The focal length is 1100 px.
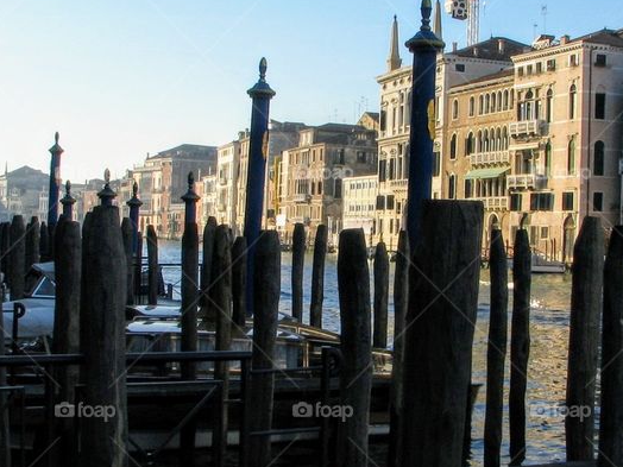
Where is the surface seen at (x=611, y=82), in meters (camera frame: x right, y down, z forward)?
(15.33, -7.71, 56.57)

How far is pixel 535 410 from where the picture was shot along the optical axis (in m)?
15.7

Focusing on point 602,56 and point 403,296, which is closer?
point 403,296

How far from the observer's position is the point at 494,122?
64571mm

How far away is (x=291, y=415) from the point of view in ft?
36.4

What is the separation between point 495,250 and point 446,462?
23.1ft

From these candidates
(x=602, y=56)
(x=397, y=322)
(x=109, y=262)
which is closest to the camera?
(x=109, y=262)

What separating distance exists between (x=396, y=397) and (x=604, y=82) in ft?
162

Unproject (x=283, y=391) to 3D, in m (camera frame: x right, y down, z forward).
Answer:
(-0.28, 1.56, 10.88)

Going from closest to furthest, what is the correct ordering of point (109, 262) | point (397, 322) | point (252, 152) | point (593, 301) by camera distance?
point (109, 262) < point (593, 301) < point (397, 322) < point (252, 152)

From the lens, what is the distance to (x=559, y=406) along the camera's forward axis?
16.2 m

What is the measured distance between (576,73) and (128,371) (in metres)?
49.0

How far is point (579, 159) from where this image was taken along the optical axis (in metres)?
56.6

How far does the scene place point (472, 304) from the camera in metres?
4.19

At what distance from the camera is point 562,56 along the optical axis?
57.4m

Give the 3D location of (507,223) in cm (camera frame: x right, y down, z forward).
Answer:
(1104, -53, 6238)

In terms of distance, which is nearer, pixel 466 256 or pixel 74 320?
pixel 466 256

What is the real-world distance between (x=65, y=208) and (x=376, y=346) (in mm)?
11156

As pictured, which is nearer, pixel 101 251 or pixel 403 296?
pixel 101 251

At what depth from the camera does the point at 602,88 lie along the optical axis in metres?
56.5

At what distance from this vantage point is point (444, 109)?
68.8 metres

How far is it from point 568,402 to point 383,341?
5.06m

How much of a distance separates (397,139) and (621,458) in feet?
223
